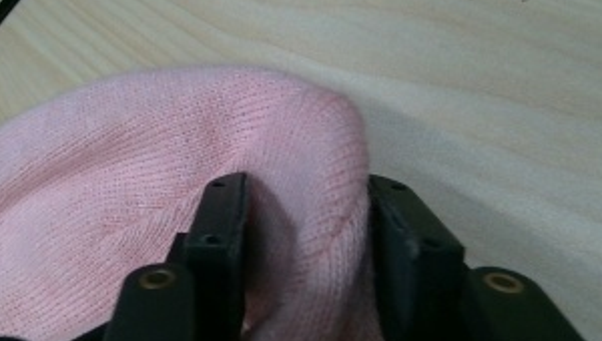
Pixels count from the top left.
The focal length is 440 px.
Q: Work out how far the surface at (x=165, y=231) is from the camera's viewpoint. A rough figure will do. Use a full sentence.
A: The estimated depth of the surface at (x=165, y=231) from the camera is 96 mm.
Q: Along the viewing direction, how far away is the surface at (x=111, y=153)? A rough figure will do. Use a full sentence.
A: The camera sees the surface at (x=111, y=153) at a depth of 101 mm.
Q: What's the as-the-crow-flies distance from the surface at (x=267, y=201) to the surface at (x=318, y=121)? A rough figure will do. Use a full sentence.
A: Going straight from the surface at (x=267, y=201) to the surface at (x=318, y=121) covers 19 mm.
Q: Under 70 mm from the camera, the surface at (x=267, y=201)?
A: No.
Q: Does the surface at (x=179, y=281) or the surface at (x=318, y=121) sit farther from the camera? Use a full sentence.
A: Of the surface at (x=179, y=281) and the surface at (x=318, y=121), the more distant from the viewpoint is the surface at (x=318, y=121).
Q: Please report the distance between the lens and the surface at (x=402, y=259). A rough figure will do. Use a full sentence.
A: The range from the camera to the surface at (x=402, y=259) is 72 mm.
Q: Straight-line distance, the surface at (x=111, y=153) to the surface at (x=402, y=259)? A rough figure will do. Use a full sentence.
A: Measured in 3D, the distance from the surface at (x=111, y=153) to the surface at (x=402, y=259) is 71 mm.
